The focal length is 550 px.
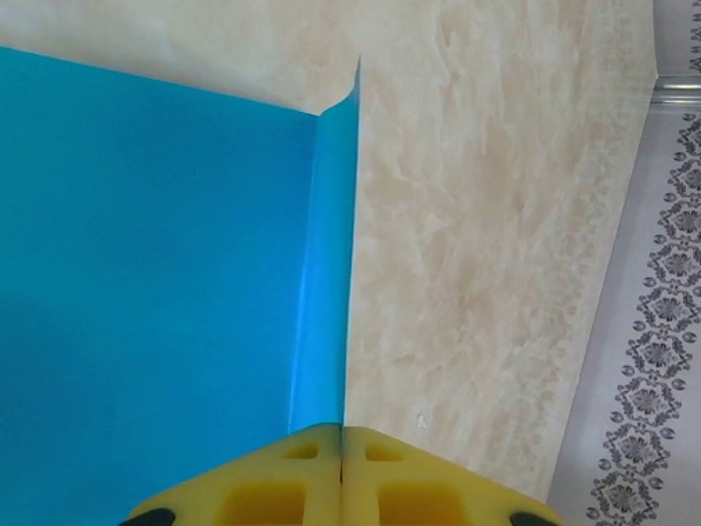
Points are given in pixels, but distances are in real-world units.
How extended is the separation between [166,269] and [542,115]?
29.7 cm

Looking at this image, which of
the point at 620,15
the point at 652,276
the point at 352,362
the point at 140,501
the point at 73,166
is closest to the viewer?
the point at 73,166

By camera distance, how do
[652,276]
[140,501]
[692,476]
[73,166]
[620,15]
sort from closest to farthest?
[73,166], [140,501], [620,15], [692,476], [652,276]

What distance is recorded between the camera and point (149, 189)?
0.120m

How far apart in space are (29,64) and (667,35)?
0.761 m

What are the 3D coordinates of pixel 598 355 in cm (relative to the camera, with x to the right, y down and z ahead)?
(32.3, 12.1, 71.5)

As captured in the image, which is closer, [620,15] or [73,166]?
[73,166]

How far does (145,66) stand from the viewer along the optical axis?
4.62 inches

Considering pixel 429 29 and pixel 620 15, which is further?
pixel 620 15

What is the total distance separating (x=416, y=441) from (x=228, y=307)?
6.83 inches

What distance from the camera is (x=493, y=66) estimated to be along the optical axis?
27.3 cm

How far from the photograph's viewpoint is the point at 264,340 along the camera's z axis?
0.154 metres

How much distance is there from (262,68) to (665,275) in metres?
0.710

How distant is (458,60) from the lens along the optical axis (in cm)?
23.9

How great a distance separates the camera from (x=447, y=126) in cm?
24.3

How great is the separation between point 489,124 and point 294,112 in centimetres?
15.9

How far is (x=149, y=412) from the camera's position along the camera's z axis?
0.426ft

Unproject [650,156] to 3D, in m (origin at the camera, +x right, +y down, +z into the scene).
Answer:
(0.418, -0.148, 0.759)

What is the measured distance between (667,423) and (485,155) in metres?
0.546

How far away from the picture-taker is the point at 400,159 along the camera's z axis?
0.215m

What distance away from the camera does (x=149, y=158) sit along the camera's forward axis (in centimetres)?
11.9

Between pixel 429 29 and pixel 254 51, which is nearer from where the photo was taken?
pixel 254 51

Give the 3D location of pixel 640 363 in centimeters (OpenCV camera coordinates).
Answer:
(36.6, 12.7, 69.0)
